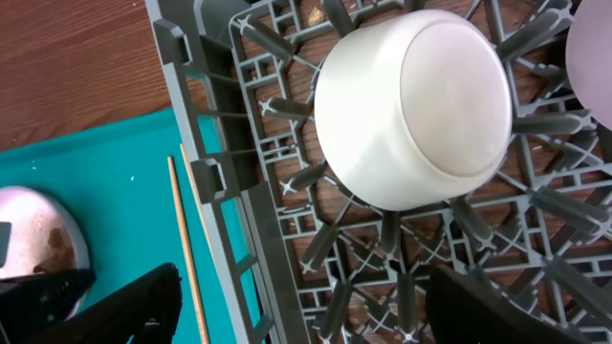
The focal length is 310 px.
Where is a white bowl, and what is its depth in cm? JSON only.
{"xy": [411, 106], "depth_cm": 14.6}
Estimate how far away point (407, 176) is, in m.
0.158
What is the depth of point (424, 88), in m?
0.147
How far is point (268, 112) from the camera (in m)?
0.192
